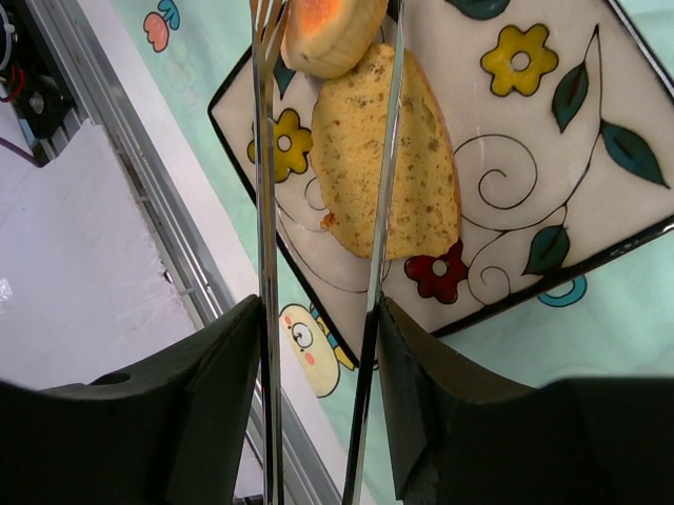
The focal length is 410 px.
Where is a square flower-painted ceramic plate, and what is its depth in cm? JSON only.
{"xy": [548, 137], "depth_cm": 19.9}
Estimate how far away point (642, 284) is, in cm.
20.0
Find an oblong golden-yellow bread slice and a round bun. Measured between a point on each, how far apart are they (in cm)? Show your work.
Oblong golden-yellow bread slice: at (354, 156), depth ~ 22.5 cm
Round bun: at (332, 32), depth ~ 18.8 cm
Gap across the image ~ 5.0 cm
Depth gap = 22.5 - 18.8 = 3.7 cm
Distance = sqrt(gap across the image**2 + depth gap**2) = sqrt(5.0**2 + 3.7**2) = 6.2 cm
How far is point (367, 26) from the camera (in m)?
0.197
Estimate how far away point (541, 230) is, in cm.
20.6
